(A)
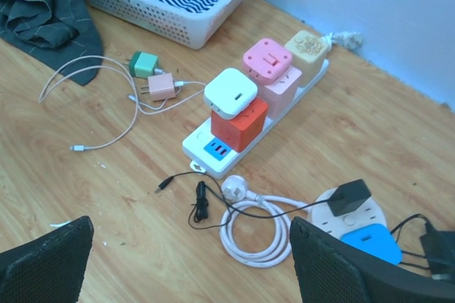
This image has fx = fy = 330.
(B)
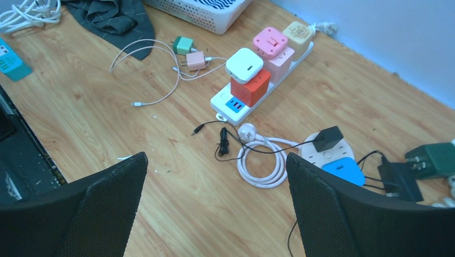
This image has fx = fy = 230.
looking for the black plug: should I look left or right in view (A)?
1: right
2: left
1
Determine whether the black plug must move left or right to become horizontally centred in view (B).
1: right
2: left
2
